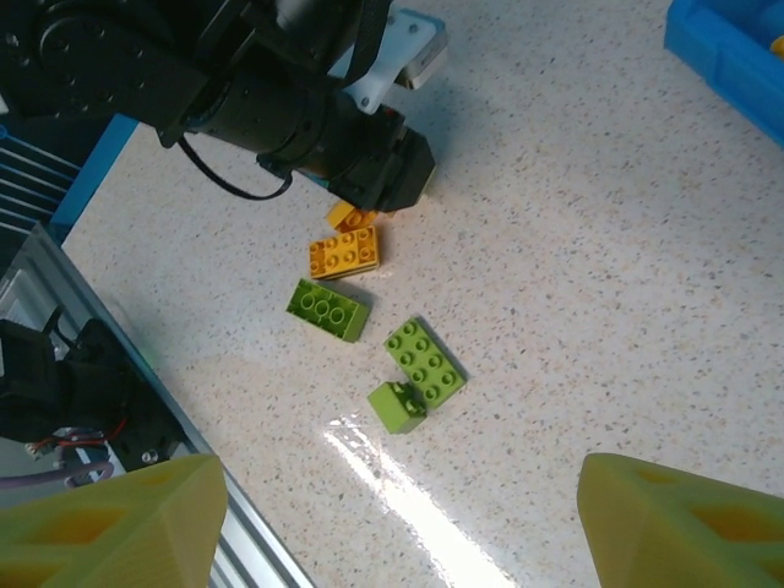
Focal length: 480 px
<question>If a scanner read this picture from top to bottom, which of the green lego at (316, 305) or the green brick at (393, 401) would get scanned first?</question>
<answer>The green lego</answer>
<question>Suppose someone nudged the green lego at (316, 305) farther from the gripper. In the camera's view, would it shift right or left?</question>
<answer>Left</answer>
